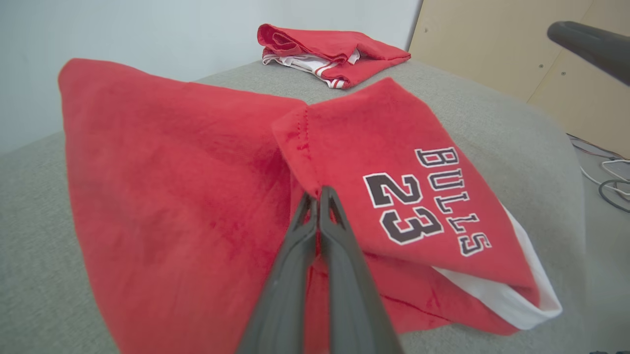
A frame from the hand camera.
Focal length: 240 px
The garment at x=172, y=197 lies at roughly 12.4 centimeters from the camera.
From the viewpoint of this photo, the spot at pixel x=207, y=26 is 43.4 centimeters away.
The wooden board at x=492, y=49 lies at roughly 92.7 centimeters from the camera.
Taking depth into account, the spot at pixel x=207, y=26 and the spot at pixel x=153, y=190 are 45.1 centimeters apart.
